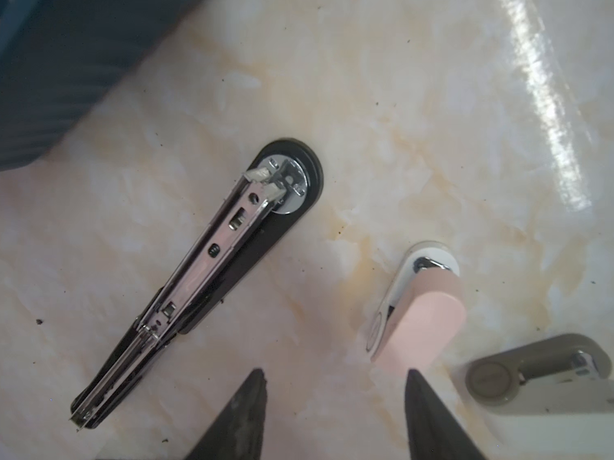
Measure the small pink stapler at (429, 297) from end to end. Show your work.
Actual size ≈ 6.0 cm
Edge pixels: (393, 369), (451, 254)
Size in the image = √((451 − 393)² + (369 − 254)²) = 129 px
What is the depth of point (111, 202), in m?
0.18
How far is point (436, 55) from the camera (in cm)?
11.5
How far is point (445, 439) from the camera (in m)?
0.06
